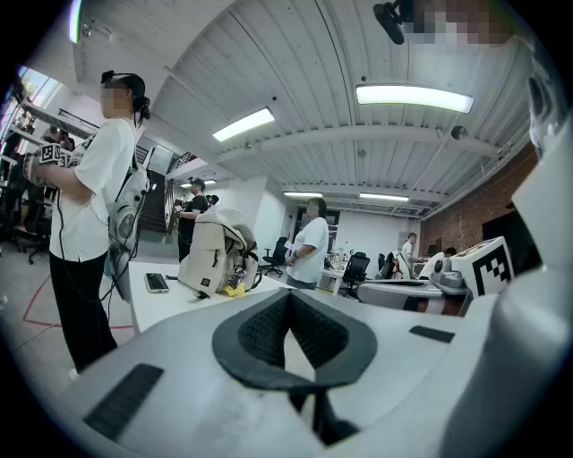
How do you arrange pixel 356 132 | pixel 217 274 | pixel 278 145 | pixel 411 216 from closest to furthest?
1. pixel 217 274
2. pixel 356 132
3. pixel 278 145
4. pixel 411 216

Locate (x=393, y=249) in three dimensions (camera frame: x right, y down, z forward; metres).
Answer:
(3.664, 0.809, 3.964)

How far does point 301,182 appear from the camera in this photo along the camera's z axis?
4.031 m

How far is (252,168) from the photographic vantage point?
364.4 cm

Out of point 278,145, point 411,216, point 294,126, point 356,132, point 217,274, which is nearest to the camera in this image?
point 217,274

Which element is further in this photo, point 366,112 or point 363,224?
point 363,224

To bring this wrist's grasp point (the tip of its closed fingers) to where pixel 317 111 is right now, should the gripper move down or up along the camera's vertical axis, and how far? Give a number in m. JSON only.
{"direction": "up", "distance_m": 1.647}

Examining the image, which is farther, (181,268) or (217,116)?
(217,116)

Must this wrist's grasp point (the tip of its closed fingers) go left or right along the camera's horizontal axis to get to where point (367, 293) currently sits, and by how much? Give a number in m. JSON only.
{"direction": "right", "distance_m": 0.085}

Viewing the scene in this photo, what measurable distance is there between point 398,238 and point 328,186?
313.9 centimetres

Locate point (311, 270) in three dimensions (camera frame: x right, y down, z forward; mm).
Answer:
(212, 407, 1183)

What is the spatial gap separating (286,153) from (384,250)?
436.6cm

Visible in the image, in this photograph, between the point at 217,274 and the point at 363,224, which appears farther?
the point at 363,224

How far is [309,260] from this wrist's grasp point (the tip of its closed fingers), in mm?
1129

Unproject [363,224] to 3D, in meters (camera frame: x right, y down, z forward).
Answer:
(2.698, -0.033, 4.486)

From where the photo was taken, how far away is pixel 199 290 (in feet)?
1.459

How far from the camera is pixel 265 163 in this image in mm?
3260

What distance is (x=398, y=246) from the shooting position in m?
3.899

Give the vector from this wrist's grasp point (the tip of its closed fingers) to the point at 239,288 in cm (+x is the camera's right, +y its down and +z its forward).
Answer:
(-21.2, 21.2, 41.5)

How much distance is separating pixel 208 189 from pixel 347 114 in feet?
17.698

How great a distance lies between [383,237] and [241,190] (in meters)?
5.121

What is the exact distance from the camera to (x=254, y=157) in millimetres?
3080

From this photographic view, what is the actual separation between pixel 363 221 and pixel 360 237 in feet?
1.943

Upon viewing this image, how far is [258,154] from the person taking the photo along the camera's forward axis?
2.878 meters

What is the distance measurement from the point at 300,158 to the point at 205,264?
9.586ft

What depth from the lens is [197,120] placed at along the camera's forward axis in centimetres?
190.2

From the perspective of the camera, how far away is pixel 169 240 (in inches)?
148.41
